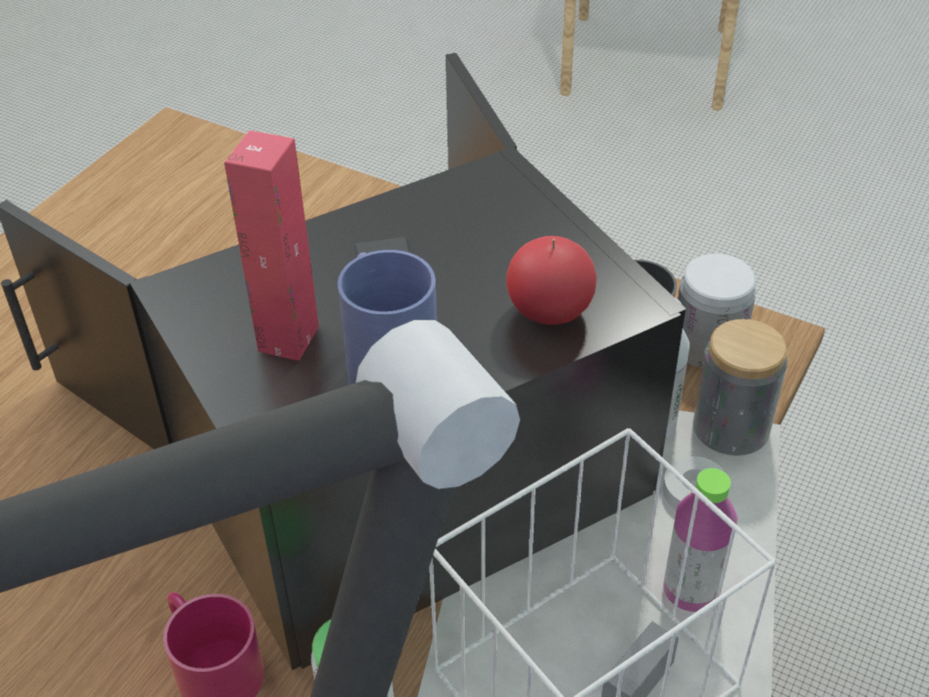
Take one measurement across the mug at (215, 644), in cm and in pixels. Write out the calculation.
True span ≈ 8.8 cm
Edges: (164, 644), (259, 644)
Span in pixels = 259 - 164 = 95 px
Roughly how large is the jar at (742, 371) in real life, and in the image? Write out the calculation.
True span ≈ 15.0 cm
Edges: (726, 454), (753, 320)
Span in pixels = sqrt((753 - 726)^2 + (454 - 320)^2) = 137 px
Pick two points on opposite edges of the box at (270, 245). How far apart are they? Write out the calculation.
True span ≈ 6.0 cm
Edges: (239, 250), (308, 241)
Span in pixels = sqrt((308 - 239)^2 + (250 - 241)^2) = 70 px
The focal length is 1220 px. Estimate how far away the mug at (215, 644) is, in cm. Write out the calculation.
Distance from the camera = focal length * true span / span in pixels = 1220 * 8.8 / 95 = 113.0 cm
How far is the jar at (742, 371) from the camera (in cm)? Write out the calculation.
Distance from the camera = focal length * true span / span in pixels = 1220 * 15.0 / 137 = 133.6 cm
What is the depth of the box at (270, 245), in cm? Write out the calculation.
Distance from the camera = focal length * true span / span in pixels = 1220 * 6.0 / 70 = 104.6 cm
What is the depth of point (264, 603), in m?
1.160
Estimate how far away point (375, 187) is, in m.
1.706
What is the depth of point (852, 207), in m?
2.761
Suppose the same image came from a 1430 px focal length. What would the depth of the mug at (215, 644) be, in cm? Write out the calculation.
Distance from the camera = focal length * true span / span in pixels = 1430 * 8.8 / 95 = 132.5 cm
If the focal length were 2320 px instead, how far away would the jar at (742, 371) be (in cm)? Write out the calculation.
Distance from the camera = focal length * true span / span in pixels = 2320 * 15.0 / 137 = 254.0 cm
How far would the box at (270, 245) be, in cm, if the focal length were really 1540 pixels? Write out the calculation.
Distance from the camera = focal length * true span / span in pixels = 1540 * 6.0 / 70 = 132.0 cm
